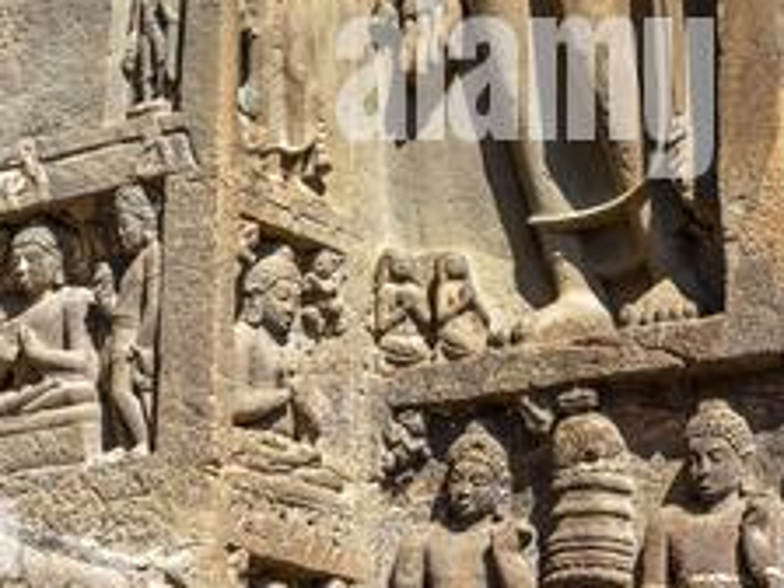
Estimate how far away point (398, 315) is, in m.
9.56
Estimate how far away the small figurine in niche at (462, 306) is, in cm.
947.7
